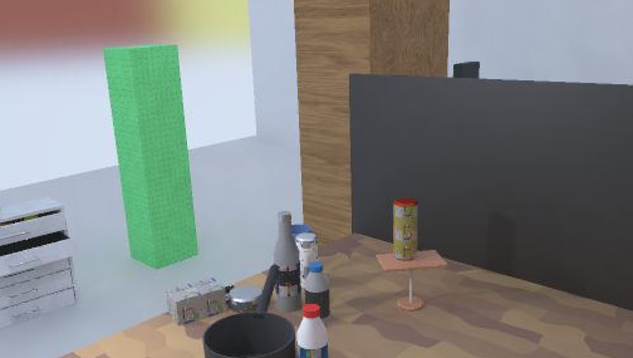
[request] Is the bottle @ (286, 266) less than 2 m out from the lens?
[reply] Yes.
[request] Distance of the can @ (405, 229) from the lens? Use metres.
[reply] 1.32 m.
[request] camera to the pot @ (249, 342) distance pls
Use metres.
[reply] 1.18 m.
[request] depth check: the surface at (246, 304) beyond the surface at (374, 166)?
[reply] No.
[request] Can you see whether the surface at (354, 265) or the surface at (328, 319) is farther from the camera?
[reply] The surface at (354, 265).
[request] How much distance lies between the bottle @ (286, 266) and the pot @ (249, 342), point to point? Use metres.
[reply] 0.21 m.
